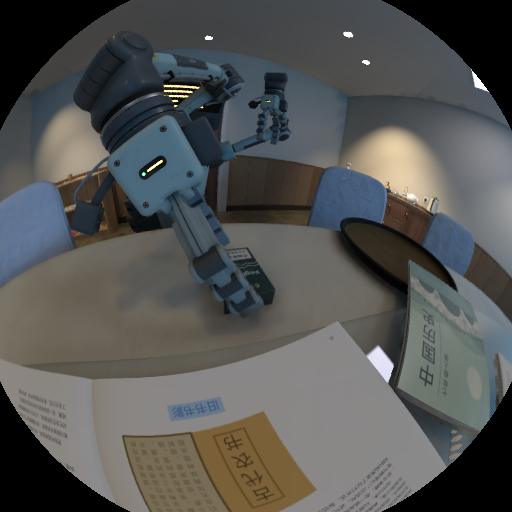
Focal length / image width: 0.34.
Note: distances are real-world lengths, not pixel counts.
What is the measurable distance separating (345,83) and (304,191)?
89.15 inches

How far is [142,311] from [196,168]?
0.515ft

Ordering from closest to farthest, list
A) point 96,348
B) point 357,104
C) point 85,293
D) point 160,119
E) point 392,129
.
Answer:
point 160,119 < point 96,348 < point 85,293 < point 392,129 < point 357,104

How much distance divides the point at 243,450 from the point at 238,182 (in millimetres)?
2671

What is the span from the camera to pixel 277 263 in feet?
0.847

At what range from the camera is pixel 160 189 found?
8.8cm

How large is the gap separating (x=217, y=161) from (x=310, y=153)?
254.6cm

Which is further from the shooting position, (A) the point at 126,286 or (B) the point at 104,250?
(B) the point at 104,250

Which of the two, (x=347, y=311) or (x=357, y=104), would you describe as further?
(x=357, y=104)

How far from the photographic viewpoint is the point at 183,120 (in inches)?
3.42

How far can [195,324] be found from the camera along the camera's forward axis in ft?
0.507

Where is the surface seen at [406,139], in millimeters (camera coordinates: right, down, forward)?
(2219, -1718, 1404)

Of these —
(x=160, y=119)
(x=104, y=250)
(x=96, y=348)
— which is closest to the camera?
(x=160, y=119)

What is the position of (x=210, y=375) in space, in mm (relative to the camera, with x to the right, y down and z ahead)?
(-25, 67, 78)

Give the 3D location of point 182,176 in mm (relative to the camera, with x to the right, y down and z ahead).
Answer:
(-44, -48, 90)

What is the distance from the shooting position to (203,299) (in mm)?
184

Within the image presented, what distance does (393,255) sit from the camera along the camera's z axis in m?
0.330

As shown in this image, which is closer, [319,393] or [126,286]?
[319,393]

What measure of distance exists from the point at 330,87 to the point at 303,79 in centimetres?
61.8

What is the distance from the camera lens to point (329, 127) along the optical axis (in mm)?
2322

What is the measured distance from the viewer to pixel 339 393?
72mm

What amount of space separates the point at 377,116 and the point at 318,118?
1.074 meters

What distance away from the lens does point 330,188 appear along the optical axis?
79.4 cm
